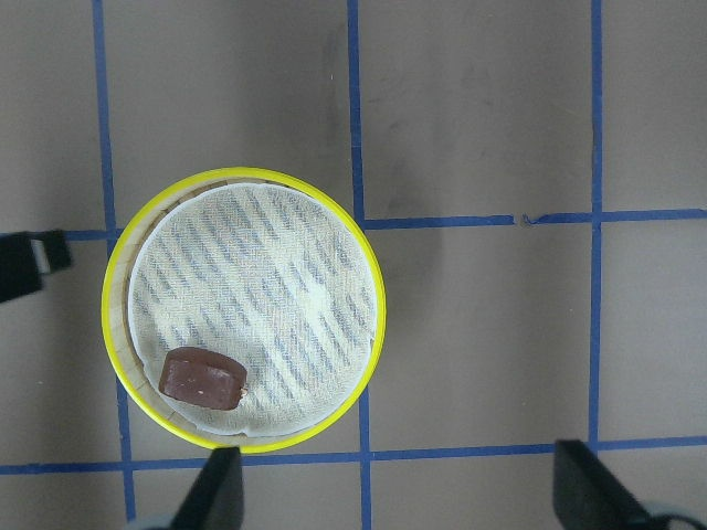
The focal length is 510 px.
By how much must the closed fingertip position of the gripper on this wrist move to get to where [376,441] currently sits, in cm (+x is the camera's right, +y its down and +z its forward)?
(0.6, 12.6, 36.9)

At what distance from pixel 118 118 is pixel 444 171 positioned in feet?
1.054

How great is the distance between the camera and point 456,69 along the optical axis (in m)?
0.496

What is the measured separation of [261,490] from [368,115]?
1.308 feet

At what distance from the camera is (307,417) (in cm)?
42.4

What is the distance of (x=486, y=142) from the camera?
50.3cm

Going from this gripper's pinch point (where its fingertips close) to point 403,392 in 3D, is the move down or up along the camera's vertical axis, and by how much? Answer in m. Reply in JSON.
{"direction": "down", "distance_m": 0.074}

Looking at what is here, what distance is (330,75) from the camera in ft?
1.621

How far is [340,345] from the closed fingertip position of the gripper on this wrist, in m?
0.270

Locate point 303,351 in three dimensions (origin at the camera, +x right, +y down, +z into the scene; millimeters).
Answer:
(-48, 76, 431)

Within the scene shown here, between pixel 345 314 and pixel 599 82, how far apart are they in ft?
1.110

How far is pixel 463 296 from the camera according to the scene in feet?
1.695

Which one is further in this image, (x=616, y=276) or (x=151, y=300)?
(x=616, y=276)

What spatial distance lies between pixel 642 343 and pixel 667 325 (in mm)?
32

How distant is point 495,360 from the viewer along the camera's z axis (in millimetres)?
524

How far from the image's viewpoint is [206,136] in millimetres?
497

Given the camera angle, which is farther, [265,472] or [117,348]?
[265,472]

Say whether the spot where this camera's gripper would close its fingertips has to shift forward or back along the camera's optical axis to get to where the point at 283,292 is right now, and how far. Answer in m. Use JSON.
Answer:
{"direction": "forward", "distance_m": 0.267}

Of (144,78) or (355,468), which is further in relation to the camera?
(355,468)

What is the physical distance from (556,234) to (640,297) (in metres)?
0.110

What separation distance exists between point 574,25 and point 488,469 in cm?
45.5

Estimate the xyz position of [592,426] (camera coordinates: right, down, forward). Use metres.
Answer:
(0.243, 0.173, 0.533)

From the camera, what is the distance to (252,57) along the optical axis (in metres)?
0.491

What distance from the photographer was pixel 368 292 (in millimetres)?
420

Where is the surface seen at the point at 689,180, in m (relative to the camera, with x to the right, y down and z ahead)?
(0.329, -0.081, 0.508)
